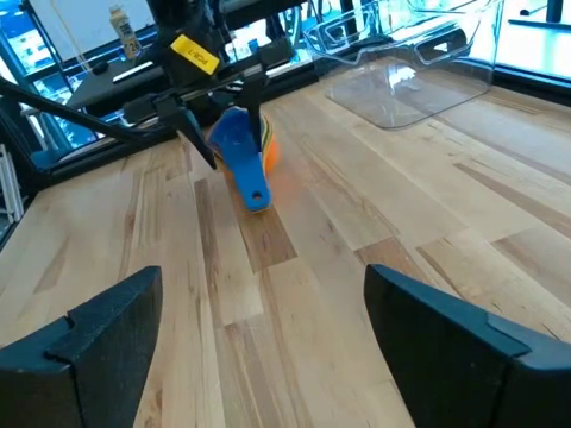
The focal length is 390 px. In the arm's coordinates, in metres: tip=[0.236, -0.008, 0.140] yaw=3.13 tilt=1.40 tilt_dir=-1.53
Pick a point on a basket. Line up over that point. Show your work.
Basket: at (414, 60)
Going straight down, the gripper lands: below the image
Offset right in the image ≈ 0.192 m
Offset up in the image ≈ 0.393 m
Image right, in the arm's axes = (cos(yaw), sin(yaw)) = (cos(3.13), sin(3.13)) = (-1.000, 0.012)
Image up, in the arm's axes = (-sin(yaw), cos(yaw)) = (-0.012, -1.000)
Move = offset right × image right + offset up × image up = 0.192 × (-1.000, 0.012) + 0.393 × (-0.012, -1.000) = (-0.197, -0.391) m
New position = tip + move = (0.236, -0.008) + (-0.197, -0.391) = (0.039, -0.399) m
Distance to move = √((-0.197)² + (-0.391)²) = 0.438 m
Lined up before moving (within 0.02 m)? 0.438 ≥ 0.02, so no
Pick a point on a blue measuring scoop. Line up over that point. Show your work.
Blue measuring scoop: at (243, 150)
Going straight down, the gripper lands: below the image
Offset right in the image ≈ -0.024 m
Offset up in the image ≈ 0.303 m
Image right, in the arm's axes = (cos(yaw), sin(yaw)) = (cos(3.13), sin(3.13)) = (-1.000, 0.012)
Image up, in the arm's axes = (-sin(yaw), cos(yaw)) = (-0.012, -1.000)
Move = offset right × image right + offset up × image up = -0.024 × (-1.000, 0.012) + 0.303 × (-0.012, -1.000) = (0.020, -0.303) m
New position = tip + move = (0.236, -0.008) + (0.020, -0.303) = (0.256, -0.311) m
Distance to move = √(0.020² + (-0.303)²) = 0.304 m
Lined up before moving (within 0.02 m)? 0.304 ≥ 0.02, so no
